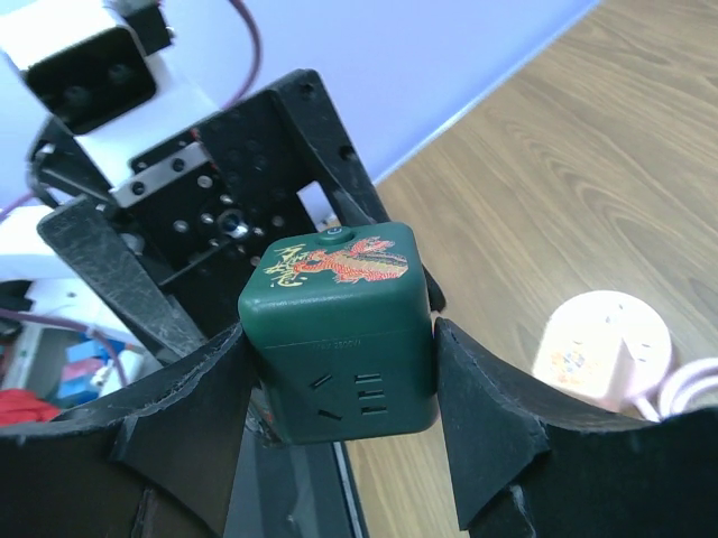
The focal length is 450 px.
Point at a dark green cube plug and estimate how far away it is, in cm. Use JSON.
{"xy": [334, 314], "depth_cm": 12.6}
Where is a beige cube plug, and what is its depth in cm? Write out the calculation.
Location: (585, 359)
Edges: (541, 344), (632, 372)
Span in pixels = sqrt((632 - 541)**2 + (372 - 344)**2) = 95 px
Physical span ~ 7.5 cm
Depth = focal length * physical span / span in pixels = 450 * 7.5 / 95 = 35.5 cm
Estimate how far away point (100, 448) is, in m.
0.061
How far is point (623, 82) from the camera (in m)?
0.523
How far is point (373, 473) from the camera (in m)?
0.485
